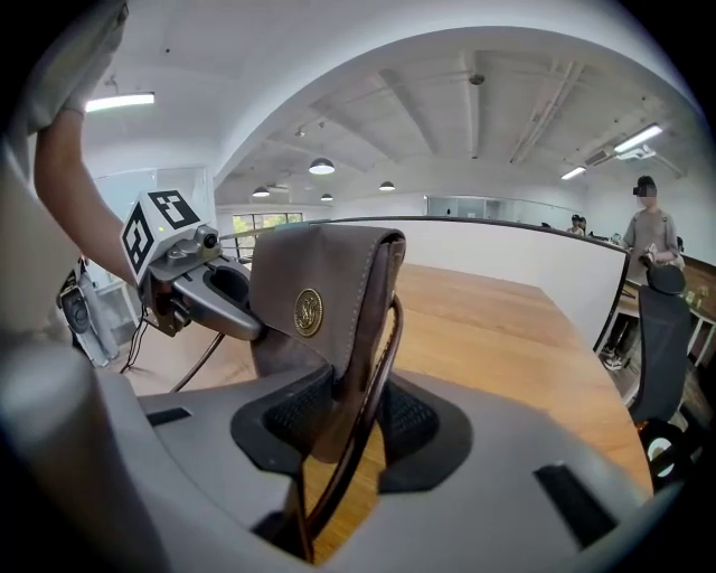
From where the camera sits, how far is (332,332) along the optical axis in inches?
4.10

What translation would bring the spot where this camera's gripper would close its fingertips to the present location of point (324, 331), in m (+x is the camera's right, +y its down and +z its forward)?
(-0.016, -0.021, 0.002)

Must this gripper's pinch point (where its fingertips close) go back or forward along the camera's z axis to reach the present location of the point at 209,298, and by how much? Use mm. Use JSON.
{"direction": "forward", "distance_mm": 22}

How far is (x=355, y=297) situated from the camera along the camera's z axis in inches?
3.85

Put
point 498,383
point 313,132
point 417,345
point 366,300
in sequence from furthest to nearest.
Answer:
point 313,132 → point 417,345 → point 498,383 → point 366,300

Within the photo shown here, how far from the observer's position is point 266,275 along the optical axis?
0.457 feet

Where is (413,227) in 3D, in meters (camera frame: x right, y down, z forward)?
(0.267, -0.275, 0.794)

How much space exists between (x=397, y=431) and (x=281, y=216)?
668.1cm

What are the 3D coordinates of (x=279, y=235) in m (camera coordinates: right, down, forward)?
(-0.069, -0.041, 0.134)

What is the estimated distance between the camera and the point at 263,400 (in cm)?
5.4

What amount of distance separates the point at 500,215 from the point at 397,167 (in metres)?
3.87

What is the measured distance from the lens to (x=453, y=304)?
41.7cm

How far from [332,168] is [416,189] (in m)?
3.43

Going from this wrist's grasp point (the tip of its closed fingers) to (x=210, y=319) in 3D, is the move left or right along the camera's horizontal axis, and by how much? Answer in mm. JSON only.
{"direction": "left", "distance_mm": 134}

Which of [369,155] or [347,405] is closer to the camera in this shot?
[347,405]

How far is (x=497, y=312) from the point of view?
0.37 metres

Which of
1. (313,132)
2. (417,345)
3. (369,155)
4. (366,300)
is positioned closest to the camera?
(366,300)

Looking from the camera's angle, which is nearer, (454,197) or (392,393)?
(392,393)

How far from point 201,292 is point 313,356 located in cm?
12.6

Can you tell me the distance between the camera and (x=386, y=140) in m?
3.79

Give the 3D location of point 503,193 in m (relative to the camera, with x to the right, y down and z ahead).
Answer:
(4.579, -2.855, 3.993)

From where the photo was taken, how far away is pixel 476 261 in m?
0.67

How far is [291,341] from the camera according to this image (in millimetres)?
129

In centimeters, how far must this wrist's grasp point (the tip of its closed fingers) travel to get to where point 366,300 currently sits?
4.5

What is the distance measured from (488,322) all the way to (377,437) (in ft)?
1.12

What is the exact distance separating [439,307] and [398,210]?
19.787 feet
